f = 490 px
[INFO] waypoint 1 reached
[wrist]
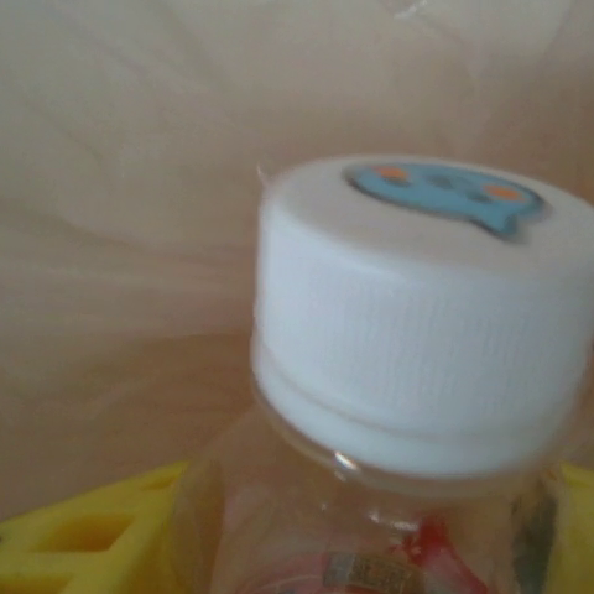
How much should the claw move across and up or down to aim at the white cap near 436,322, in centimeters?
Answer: right by 1.0 / up by 4.0
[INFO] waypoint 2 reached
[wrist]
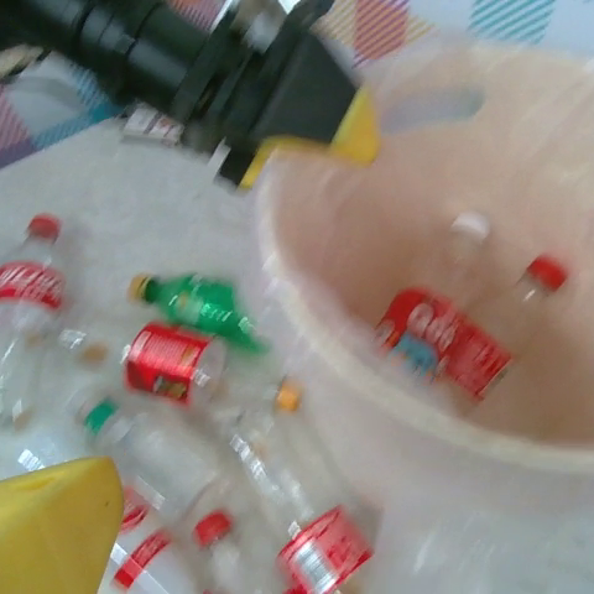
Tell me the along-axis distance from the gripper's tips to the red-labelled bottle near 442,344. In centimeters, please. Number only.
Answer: 24.2
